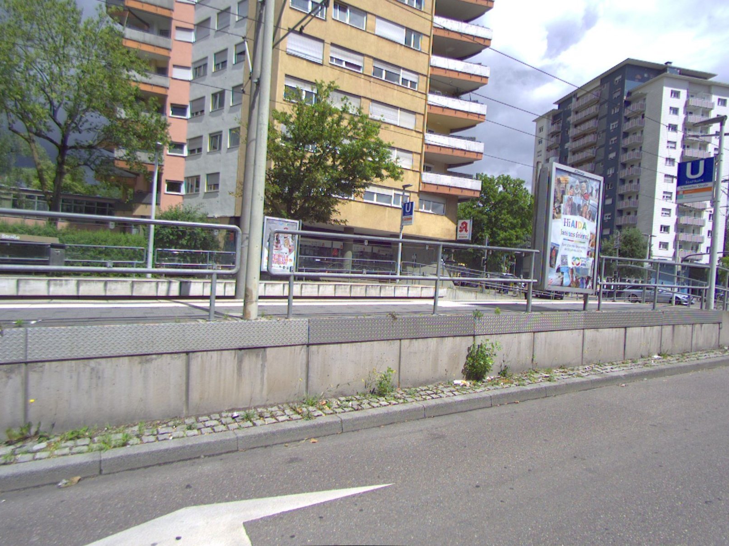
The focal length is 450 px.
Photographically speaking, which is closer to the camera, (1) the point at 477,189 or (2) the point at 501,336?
(2) the point at 501,336

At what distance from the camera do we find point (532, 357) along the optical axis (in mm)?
6606

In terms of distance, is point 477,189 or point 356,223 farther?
point 477,189

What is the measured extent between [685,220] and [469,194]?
63806 millimetres

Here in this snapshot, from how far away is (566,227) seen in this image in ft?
23.3

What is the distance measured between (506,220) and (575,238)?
115 feet

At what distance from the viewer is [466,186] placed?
1333 inches

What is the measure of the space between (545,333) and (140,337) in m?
5.49

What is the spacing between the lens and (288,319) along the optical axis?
179 inches

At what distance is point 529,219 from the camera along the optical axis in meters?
6.86

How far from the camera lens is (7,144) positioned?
2964 cm

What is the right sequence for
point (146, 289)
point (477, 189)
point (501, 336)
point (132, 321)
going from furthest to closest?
point (477, 189), point (146, 289), point (501, 336), point (132, 321)

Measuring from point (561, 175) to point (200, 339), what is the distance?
5754 millimetres

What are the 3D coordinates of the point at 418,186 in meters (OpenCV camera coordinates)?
(3.96, -6.07, 32.90)

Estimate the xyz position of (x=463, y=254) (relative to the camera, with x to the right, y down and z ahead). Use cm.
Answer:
(1004, -181, 4577)

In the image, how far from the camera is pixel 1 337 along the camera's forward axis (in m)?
3.36

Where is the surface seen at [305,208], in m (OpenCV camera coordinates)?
(-3.31, -3.51, 25.40)

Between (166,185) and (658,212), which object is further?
(658,212)

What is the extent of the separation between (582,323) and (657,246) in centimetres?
8421

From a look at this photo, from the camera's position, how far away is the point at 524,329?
6494 mm

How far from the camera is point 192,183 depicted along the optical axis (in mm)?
32844

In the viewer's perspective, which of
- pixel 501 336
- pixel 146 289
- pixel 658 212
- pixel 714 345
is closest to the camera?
pixel 501 336

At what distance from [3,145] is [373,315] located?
35.2m
